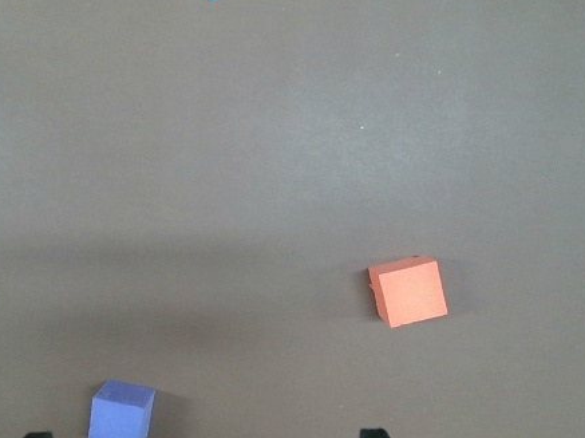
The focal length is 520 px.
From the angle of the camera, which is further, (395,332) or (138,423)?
(395,332)

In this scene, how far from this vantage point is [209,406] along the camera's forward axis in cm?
61.1

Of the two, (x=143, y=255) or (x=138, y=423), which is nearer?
(x=138, y=423)

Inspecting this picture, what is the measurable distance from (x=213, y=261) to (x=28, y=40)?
331mm

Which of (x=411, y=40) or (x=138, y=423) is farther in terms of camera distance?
(x=411, y=40)

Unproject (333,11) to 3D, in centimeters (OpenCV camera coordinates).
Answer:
(4.4, -22.7, 58.7)

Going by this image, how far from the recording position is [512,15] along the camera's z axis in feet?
1.946

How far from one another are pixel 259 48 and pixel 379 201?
0.218 metres

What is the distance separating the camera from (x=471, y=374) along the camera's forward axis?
2.026 ft

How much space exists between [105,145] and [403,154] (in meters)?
0.340

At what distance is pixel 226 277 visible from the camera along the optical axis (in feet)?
1.974

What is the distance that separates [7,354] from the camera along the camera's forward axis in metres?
0.599

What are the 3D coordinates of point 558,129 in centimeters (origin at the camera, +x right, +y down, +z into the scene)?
(29.1, -9.8, 60.2)

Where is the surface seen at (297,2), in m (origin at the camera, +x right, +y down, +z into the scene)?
(0.005, -0.238, 0.585)

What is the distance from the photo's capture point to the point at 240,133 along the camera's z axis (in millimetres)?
591

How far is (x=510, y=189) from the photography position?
1.984ft

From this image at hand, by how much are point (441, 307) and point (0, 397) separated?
536 mm

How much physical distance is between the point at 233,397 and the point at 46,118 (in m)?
0.397

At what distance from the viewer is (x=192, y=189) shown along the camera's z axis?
0.594m

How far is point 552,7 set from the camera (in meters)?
0.594

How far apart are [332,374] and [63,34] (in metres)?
0.502
